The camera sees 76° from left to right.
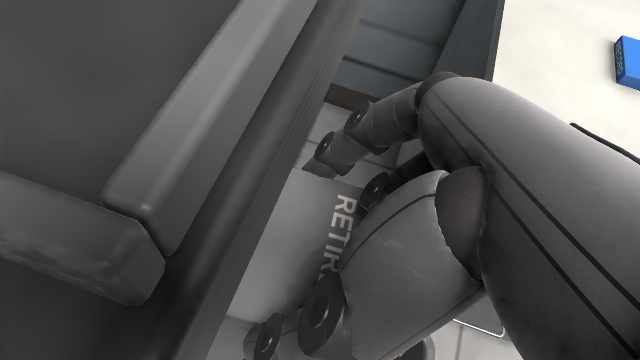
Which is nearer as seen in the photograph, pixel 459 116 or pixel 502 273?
pixel 502 273

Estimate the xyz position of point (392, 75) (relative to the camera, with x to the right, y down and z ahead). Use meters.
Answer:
(0.222, -0.320, 1.267)

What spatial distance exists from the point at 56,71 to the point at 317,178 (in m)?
0.158

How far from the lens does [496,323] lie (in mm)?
948

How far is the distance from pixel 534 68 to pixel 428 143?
46.1cm

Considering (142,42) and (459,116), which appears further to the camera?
(459,116)

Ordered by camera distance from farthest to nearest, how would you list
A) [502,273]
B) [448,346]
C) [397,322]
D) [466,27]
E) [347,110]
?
[347,110] > [448,346] > [466,27] > [397,322] > [502,273]

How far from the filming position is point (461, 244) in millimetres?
82

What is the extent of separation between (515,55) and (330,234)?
1.424 ft

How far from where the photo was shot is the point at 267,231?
0.574 ft

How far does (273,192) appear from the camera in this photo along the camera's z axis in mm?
45

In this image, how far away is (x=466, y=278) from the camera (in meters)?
0.084

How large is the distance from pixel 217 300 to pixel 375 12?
1.180 meters

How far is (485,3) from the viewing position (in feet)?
2.322

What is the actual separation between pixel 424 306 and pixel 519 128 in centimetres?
4.2

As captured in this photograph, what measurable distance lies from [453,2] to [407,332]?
3.555 ft

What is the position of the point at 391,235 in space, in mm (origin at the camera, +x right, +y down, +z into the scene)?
(15, 12, 89)

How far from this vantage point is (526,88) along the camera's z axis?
475 mm

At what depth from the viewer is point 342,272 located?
10.0cm

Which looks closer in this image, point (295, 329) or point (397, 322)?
point (397, 322)

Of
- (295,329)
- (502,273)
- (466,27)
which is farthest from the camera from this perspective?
(466,27)

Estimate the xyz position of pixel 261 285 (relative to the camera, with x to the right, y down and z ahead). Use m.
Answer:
(-0.023, 0.041, 0.161)

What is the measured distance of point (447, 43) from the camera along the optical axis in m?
1.080
